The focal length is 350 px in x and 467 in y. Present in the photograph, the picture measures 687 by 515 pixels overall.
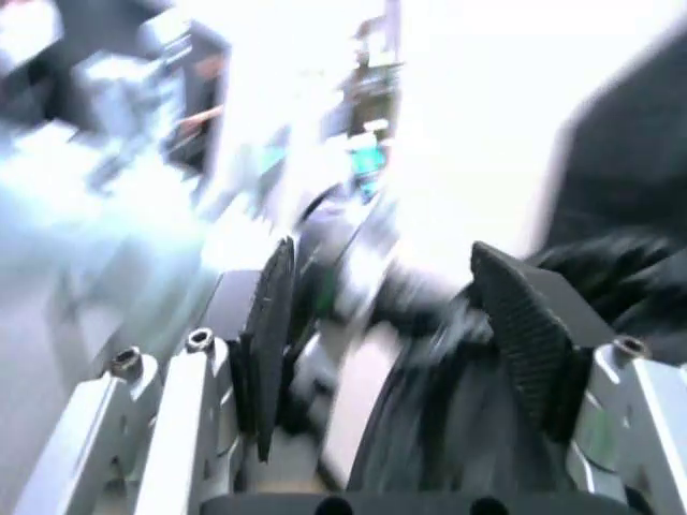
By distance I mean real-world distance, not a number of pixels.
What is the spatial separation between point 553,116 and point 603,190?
0.445ft

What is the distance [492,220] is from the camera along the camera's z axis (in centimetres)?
57.8

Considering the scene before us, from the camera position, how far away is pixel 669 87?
38.6 cm

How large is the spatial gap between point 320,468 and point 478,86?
29.55 inches

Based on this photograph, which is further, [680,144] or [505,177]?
[505,177]

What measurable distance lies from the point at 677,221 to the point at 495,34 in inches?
15.00

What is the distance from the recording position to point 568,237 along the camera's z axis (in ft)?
1.471

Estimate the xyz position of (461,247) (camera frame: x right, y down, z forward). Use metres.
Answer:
(0.219, -0.015, 0.623)

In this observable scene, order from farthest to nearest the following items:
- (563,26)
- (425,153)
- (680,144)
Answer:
1. (425,153)
2. (563,26)
3. (680,144)

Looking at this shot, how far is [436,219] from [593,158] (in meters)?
0.278

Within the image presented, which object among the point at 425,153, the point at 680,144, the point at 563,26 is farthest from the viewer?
the point at 425,153

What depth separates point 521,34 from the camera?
0.576 metres

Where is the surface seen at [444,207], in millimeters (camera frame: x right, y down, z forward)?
(202, -73, 664)

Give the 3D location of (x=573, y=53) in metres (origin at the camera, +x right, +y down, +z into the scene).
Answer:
(0.344, -0.225, 0.503)

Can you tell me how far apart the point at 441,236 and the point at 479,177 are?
0.344 feet

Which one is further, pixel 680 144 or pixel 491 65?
pixel 491 65

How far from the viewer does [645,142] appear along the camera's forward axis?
15.53 inches

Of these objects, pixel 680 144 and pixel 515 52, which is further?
pixel 515 52

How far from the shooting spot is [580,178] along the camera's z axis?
0.446 meters

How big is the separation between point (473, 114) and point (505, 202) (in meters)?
0.151

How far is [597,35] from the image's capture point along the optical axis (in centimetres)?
47.8

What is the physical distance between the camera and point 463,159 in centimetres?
64.5

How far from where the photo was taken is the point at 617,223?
406 millimetres
